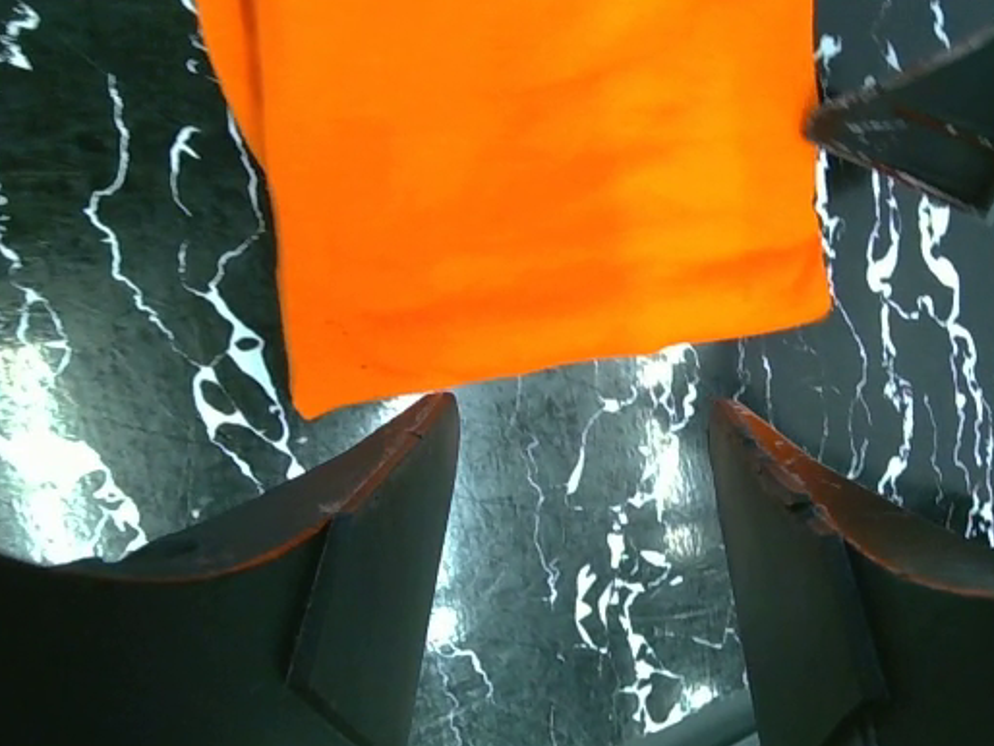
tool tip to the orange cloth at 515,70 along axis: 15.0 centimetres
the orange cloth at 515,70 L/R: left
